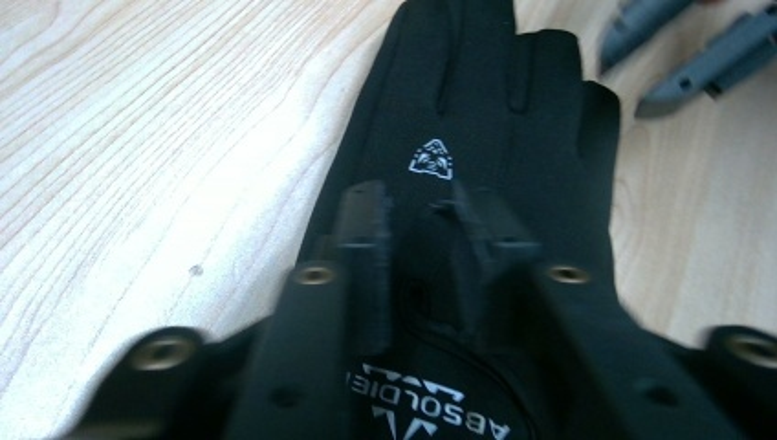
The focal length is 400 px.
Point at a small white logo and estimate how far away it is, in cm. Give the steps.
Location: (433, 160)
Opposite edges: (415, 153), (451, 161)
Span in the image = √((451 - 415)² + (161 - 153)²) = 37 px
Physical span ≈ 1.2 cm
Depth = focal length × physical span / span in the image = 400 × 1.2 / 37 = 13.0 cm
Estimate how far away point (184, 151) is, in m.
0.146
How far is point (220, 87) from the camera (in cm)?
15.9
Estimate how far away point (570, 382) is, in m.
0.059
